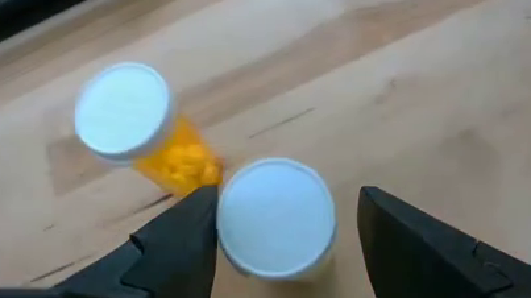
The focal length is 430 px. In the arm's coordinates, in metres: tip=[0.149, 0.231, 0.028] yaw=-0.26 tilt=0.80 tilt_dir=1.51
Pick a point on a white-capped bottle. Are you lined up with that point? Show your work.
White-capped bottle: pixel (276, 218)
Going straight down, the gripper lands at: (296, 206)
Error right in the picture ≈ -0.004 m
Error up in the picture ≈ -0.005 m
Picture right, in the arm's axes = (cos(yaw), sin(yaw)) = (cos(-0.26), sin(-0.26)) = (0.966, -0.257)
Picture up, in the arm's axes = (-sin(yaw), cos(yaw)) = (0.257, 0.966)
Move = error right × picture right + error up × picture up = -0.004 × (0.966, -0.257) + (-0.005) × (0.257, 0.966) = (-0.005, -0.004) m
Target = tip + move = (0.149, 0.231) + (-0.005, -0.004) = (0.144, 0.227) m
Length of the move = √((-0.005)² + (-0.004)²) = 0.006 m
Lined up (within 0.02 m)? 0.006 < 0.02, so yes
